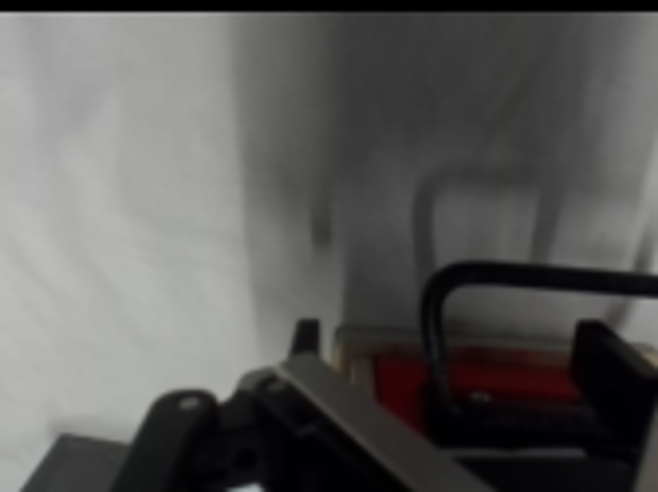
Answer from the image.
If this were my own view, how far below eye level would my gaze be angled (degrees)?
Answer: 67
